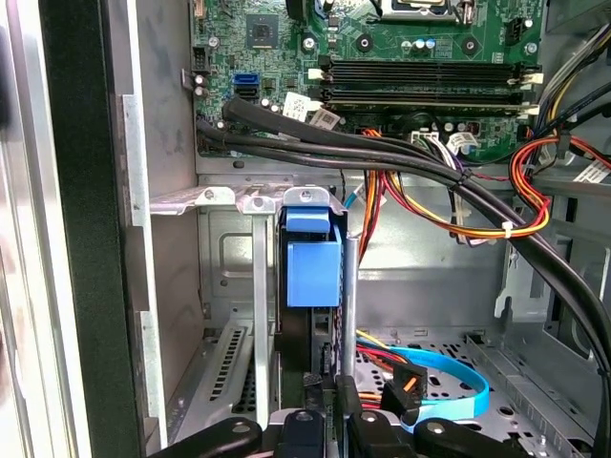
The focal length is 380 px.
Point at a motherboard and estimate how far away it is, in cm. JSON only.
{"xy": [391, 66], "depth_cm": 26.1}
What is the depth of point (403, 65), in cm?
26.1
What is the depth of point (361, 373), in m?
0.261
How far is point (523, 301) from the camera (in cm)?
25.8
